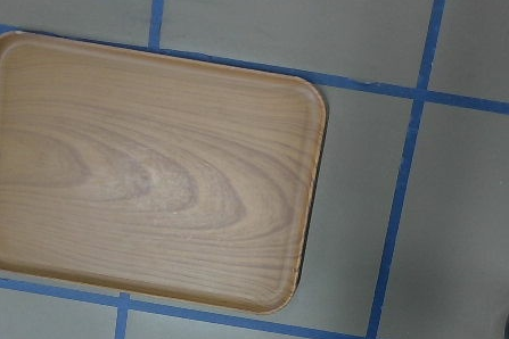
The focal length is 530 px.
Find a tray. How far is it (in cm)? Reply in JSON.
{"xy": [139, 172], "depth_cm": 49.5}
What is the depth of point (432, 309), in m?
0.510
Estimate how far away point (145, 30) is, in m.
0.476
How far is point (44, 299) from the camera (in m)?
0.520
